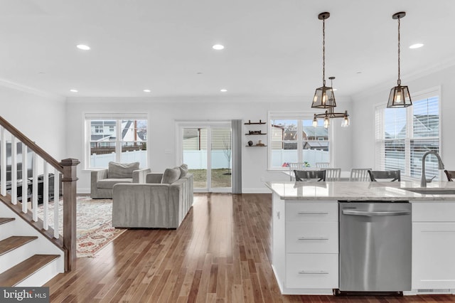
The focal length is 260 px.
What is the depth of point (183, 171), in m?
5.328
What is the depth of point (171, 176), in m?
4.312
